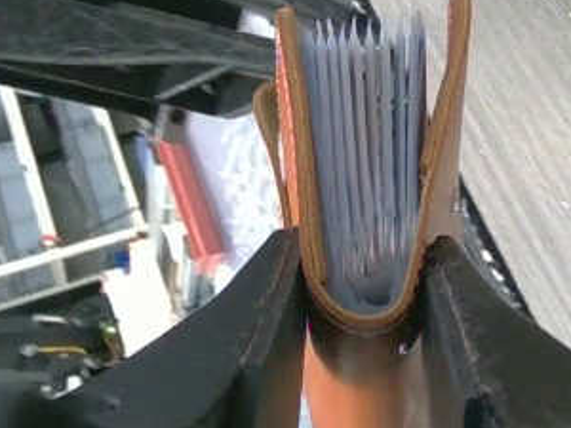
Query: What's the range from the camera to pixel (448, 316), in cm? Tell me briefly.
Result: The distance between the lens and pixel (448, 316) is 10.3 centimetres.
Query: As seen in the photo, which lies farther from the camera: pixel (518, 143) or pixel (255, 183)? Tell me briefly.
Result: Checking pixel (518, 143) against pixel (255, 183), the farther from the camera turns out to be pixel (255, 183).
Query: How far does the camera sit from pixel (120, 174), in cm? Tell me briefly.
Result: The estimated depth of pixel (120, 174) from the camera is 423.0 centimetres.
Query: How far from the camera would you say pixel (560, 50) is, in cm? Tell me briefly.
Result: The distance between the lens and pixel (560, 50) is 26.9 centimetres.
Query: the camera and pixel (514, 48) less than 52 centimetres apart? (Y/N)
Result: Y
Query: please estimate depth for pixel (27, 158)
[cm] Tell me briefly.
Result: The depth of pixel (27, 158) is 423.0 centimetres.
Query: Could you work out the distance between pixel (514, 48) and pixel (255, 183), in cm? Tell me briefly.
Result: A string stretched from pixel (514, 48) to pixel (255, 183) would measure 38.8 centimetres.
